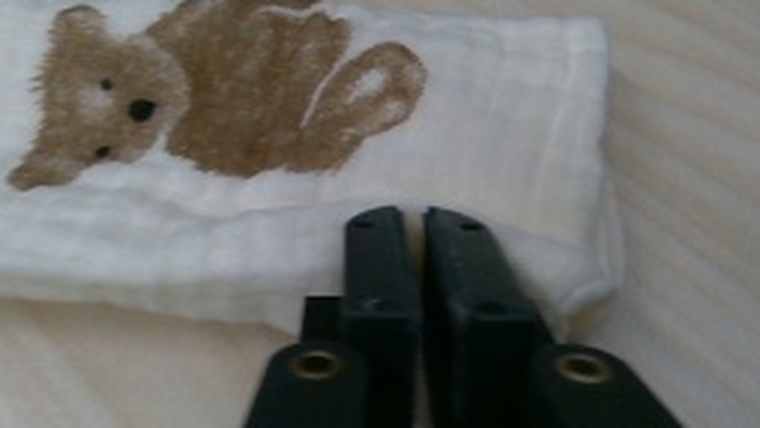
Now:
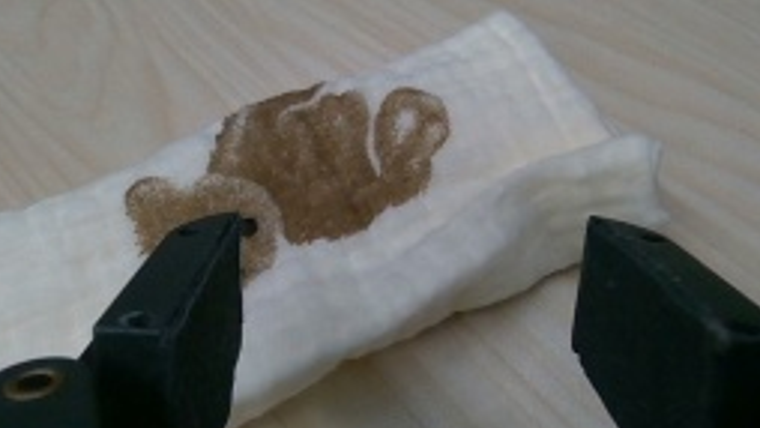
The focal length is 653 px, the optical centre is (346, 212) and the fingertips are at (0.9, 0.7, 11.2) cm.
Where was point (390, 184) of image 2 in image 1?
[304, 142]
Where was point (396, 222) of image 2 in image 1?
[275, 187]
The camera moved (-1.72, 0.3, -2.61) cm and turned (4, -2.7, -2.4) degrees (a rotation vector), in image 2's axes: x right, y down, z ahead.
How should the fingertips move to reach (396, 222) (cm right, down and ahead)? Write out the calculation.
In image 1: (275, 187)
Lens distortion: small
Without the rotation = (275, 187) rotated by (-4, 2.7, 2.4) degrees = (306, 230)
Disparity in x = 306 - 396 = -90 px
Pixels from centre = 306 - 346 = -40 px
Depth = (focal length * move right - pixels from centre * move ahead) / disparity = (653 * (-1.72) - (-40) * (-2.61)) / (-90) = (-1123.16 - 104.4) / (-90) = -1227.56 / (-90) = 13.6 cm
Right of the camera = (x - centre x) * depth / focal length = (396 - 346) * 13.6 / 653 = 1.0 cm
Down from the camera = (y - centre y) * depth / focal length = (222 - 212) * 13.6 / 653 = 0.2 cm
From the fingertips = (right, down, depth) - fingertips = (1.0, 0.2, 13.6) - (0.9, 0.7, 11.2) = (0.1, -0.5, 2.4) cm
Between the fingers? no
